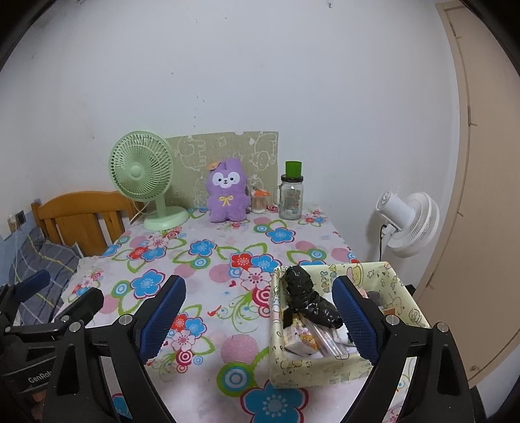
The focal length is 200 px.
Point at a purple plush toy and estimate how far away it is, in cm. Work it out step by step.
Position in the image: (228, 201)
Edges: (207, 190), (245, 189)
Apparent span = sqrt((245 - 207)**2 + (190 - 189)**2) = 38 px
Actual span ~ 12.5 cm
Distance from the camera = focal length * actual span / apparent span = 200 * 12.5 / 38 = 65.8 cm
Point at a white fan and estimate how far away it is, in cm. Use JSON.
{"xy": [412, 219], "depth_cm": 60.9}
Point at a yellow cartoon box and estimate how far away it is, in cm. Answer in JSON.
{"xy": [288, 372], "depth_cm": 14.6}
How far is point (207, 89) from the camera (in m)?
0.581
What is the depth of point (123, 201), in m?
0.694
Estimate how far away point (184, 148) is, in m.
0.671
